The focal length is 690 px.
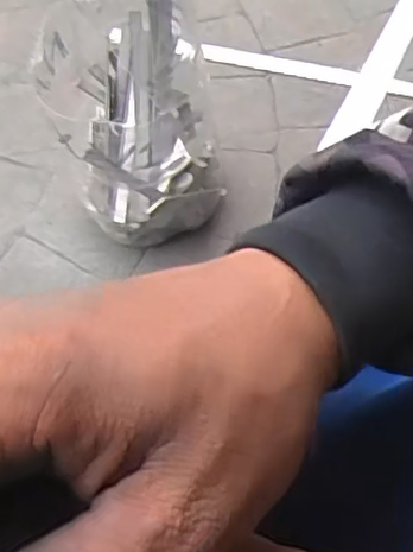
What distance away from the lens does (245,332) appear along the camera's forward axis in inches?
6.60

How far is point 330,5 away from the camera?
2.951 ft

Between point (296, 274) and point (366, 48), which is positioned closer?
point (296, 274)

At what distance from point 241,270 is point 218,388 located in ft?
0.129

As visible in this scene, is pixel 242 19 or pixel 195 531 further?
pixel 242 19

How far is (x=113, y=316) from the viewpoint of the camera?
15.6 cm

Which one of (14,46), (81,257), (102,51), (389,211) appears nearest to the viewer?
(389,211)

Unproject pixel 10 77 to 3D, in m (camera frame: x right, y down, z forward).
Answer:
(-0.242, -0.245, 0.848)

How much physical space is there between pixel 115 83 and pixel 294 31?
1.031ft

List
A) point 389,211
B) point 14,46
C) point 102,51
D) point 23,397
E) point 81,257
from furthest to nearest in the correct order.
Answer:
point 14,46 → point 81,257 → point 102,51 → point 389,211 → point 23,397

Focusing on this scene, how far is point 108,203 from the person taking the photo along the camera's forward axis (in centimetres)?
68.3

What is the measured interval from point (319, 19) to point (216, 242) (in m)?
0.359

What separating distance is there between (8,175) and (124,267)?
0.175 m

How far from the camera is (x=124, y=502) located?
0.148 m

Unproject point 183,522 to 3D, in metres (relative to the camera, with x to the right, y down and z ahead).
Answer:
(-0.005, 0.050, 0.146)

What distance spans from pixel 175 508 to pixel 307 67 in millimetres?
799

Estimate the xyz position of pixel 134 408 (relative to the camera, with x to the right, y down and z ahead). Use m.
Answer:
(-0.015, 0.027, 0.146)

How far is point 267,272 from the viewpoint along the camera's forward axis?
18.3cm

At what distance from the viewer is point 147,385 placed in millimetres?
149

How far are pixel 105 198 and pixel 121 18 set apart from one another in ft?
0.586

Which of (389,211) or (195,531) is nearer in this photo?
(195,531)

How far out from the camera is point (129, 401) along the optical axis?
5.76 inches

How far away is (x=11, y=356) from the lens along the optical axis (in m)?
0.143
